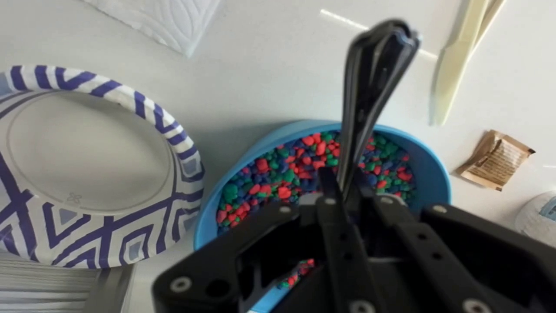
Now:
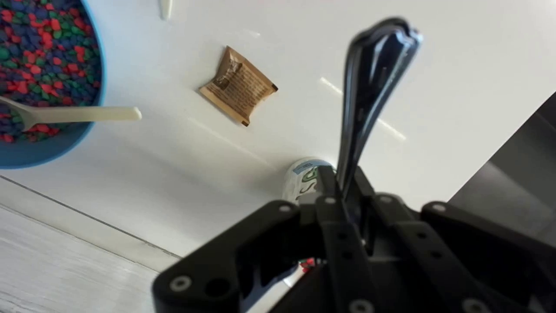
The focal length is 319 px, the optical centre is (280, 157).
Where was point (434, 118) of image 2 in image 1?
out of view
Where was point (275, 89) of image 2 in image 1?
[531, 152]
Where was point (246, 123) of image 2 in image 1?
[500, 188]
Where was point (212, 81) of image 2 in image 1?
[472, 164]
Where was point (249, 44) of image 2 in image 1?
[511, 121]
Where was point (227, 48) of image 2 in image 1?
[492, 132]
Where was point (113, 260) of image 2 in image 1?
out of view
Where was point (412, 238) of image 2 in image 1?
on the gripper
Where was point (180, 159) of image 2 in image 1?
hidden
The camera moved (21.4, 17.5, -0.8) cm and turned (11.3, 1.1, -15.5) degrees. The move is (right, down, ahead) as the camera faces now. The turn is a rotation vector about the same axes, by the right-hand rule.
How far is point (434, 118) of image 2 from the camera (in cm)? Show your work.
Same point in image 1: out of view, so can't triangulate
Depth ≈ 31.8 cm
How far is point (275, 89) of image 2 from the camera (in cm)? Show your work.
Same point in image 1: (531, 152)
Lens distortion: small
Without the rotation = (531, 152) rotated by (-11.3, -1.1, 15.5) degrees = (514, 283)
Shift in x = 514 - 275 = 239 px
Pixels from centre = 514 - 280 = 234 px
Depth = (focal length × move right - pixels from centre × move ahead) / shift = (319 × 21.4 - 234 × (-0.8)) / 239 = (6826.6 - (-187.2)) / 239 = 7013.8 / 239 = 29.3 cm
